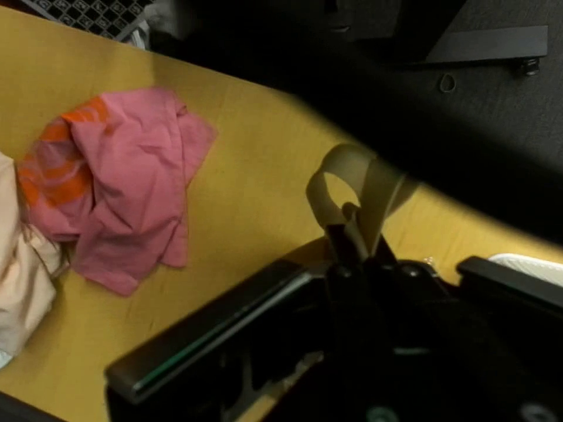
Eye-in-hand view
I need the actual distance from the pink cloth near (135, 181) to the spot at pixel (546, 52), not the on-screen one. In cm, please. Reply in plain English. -> In the real scene, the pink cloth near (135, 181) and the spot at pixel (546, 52) are separated by 107 centimetres, point to point.
I need the actual distance from the spot at pixel (311, 133) to the spot at pixel (25, 362), not the on-screen one. In cm, please. Reply in plain English. -> In the real scene, the spot at pixel (311, 133) and the spot at pixel (25, 362) are separated by 45 centimetres, point to point.
I need the actual distance from the spot at pixel (12, 94) to the spot at pixel (4, 267), not the on-screen one. In cm, please. Reply in plain English. -> In the real scene, the spot at pixel (12, 94) and the spot at pixel (4, 267) are separated by 20 centimetres, point to point.
I need the actual distance from the spot at pixel (540, 84) to the spot at pixel (430, 88), not the on-screen one. In cm, please. Reply in plain English. -> In the real scene, the spot at pixel (540, 84) and the spot at pixel (430, 88) are separated by 26 centimetres, point to point.
